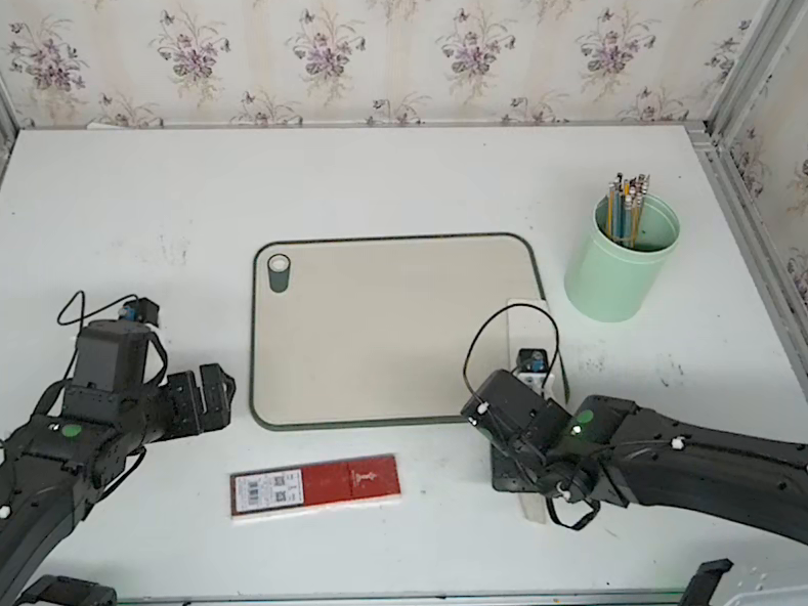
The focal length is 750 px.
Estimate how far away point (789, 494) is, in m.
0.483
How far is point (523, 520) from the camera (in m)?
0.838
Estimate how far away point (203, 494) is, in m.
0.861
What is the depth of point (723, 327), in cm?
100.2
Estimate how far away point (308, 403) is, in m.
0.920
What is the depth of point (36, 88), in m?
1.213
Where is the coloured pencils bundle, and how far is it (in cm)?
(626, 195), 90.7 cm
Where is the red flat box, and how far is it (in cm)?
(334, 485), 84.8 cm
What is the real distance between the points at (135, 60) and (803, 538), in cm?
103.6
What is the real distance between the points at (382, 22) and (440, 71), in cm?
13.2
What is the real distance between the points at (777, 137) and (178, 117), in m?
0.946
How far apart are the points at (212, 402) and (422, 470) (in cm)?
27.3
